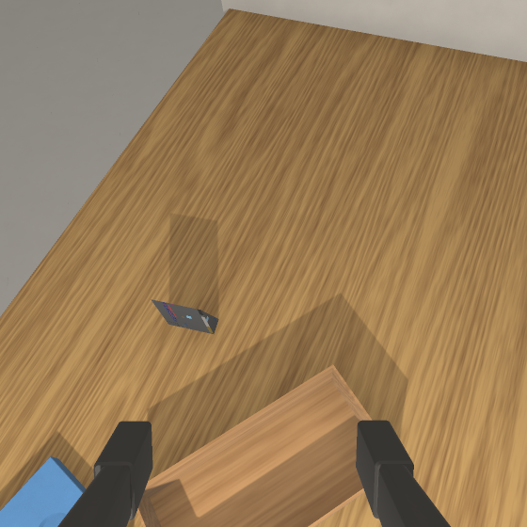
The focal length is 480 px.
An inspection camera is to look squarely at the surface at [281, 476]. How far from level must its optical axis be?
90 degrees.
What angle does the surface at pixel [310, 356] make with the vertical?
90 degrees.
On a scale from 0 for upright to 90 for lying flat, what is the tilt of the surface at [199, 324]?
0 degrees.
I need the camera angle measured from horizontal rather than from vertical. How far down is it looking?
60 degrees.
